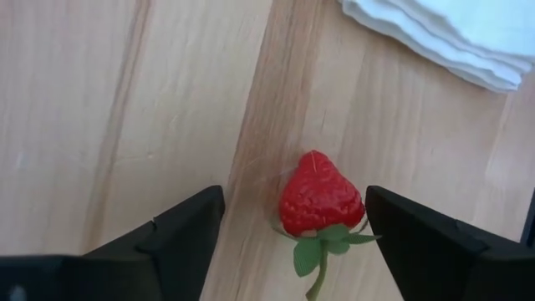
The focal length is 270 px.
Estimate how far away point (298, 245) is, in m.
0.086
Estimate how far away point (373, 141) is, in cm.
11.3
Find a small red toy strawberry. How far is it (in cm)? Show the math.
Pixel: (320, 204)
Opposite edges: (288, 236), (362, 203)
Size in pixels = √((362 - 288)² + (236 - 203)²) = 81 px
Physical size ≈ 2.7 cm
Distance = focal length · physical size / size in pixels = 270 · 2.7 / 81 = 9.0 cm
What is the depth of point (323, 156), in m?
0.099
